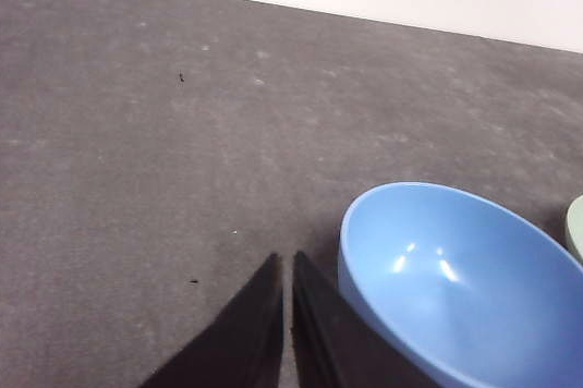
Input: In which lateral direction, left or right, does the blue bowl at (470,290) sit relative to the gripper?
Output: Right
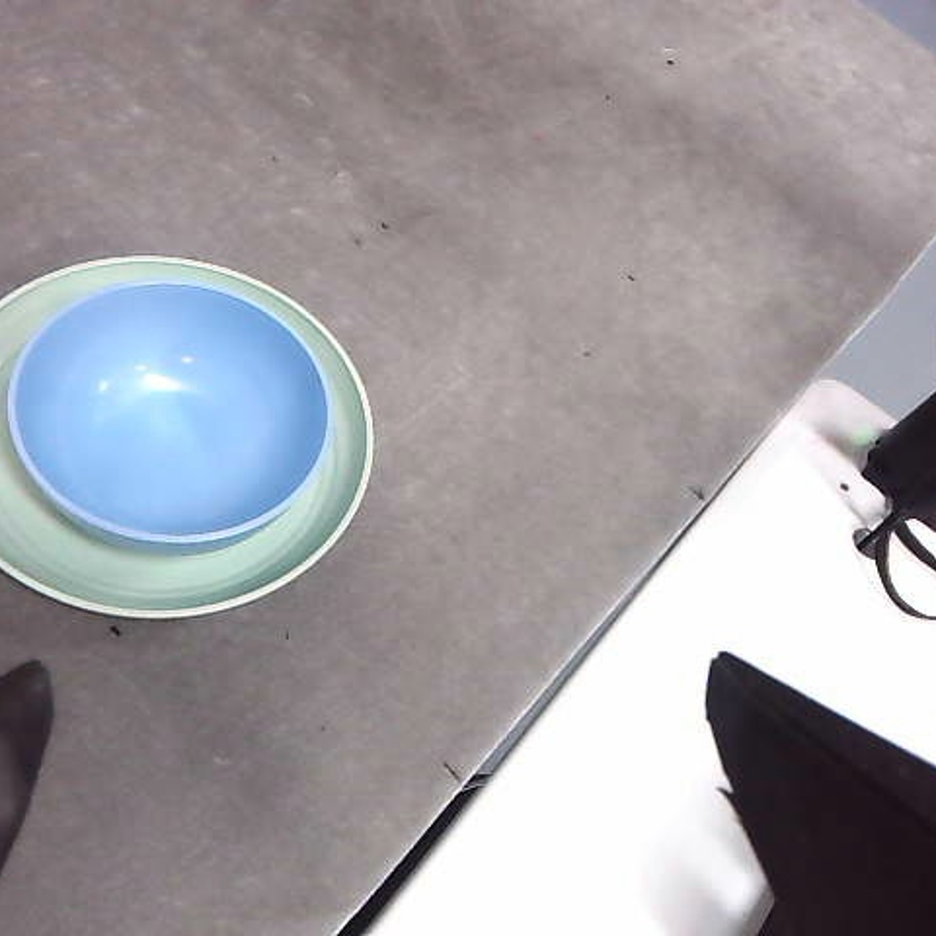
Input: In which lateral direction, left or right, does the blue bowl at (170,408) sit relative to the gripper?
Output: Left
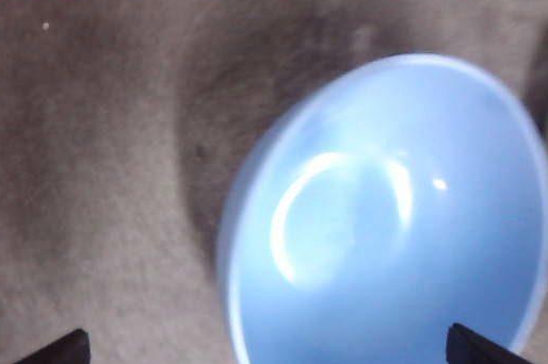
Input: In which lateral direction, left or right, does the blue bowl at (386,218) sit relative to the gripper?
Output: Right
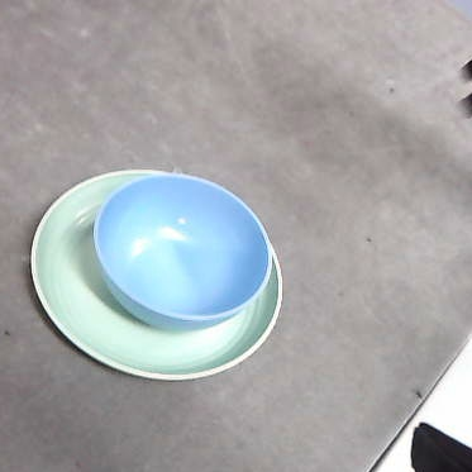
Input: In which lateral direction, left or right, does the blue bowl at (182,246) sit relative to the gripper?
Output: Left
